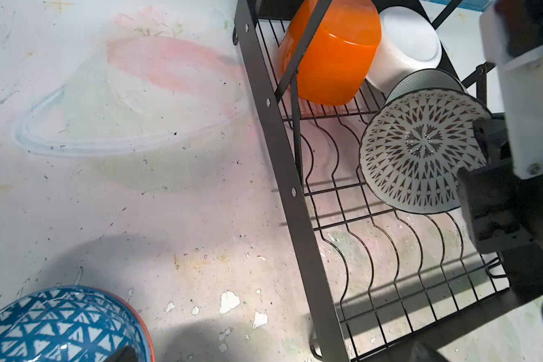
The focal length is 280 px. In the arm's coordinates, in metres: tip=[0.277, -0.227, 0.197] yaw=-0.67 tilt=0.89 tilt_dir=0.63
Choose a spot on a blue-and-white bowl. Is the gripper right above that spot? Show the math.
Blue-and-white bowl: at (31, 353)
Spot straight below the gripper: (210, 322)
Offset right in the image ~ -0.129 m
Offset up in the image ~ -0.016 m
Image right, in the arm's axes = (cos(yaw), sin(yaw)) = (cos(-0.67), sin(-0.67)) = (0.784, -0.621)
Image up, in the arm's axes = (-sin(yaw), cos(yaw)) = (0.621, 0.784)
Move = offset right * image right + offset up * image up = -0.129 * (0.784, -0.621) + (-0.016) * (0.621, 0.784) = (-0.111, 0.068) m
Goal = tip + move = (0.277, -0.227) + (-0.111, 0.068) = (0.166, -0.159) m
Distance to move = sqrt((-0.111)**2 + 0.068**2) = 0.130 m
Lined up (within 0.02 m)? 0.130 >= 0.02, so no
